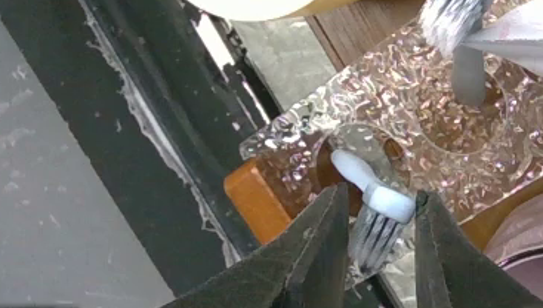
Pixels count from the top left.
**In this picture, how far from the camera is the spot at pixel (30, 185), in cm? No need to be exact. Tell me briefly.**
Estimated at 44 cm.

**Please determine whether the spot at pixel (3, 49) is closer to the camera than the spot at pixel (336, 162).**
nope

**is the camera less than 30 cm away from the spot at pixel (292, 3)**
yep

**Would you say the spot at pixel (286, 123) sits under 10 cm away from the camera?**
nope

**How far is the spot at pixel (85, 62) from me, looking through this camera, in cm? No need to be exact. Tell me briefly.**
Roughly 40 cm.

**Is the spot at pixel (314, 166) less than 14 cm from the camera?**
nope

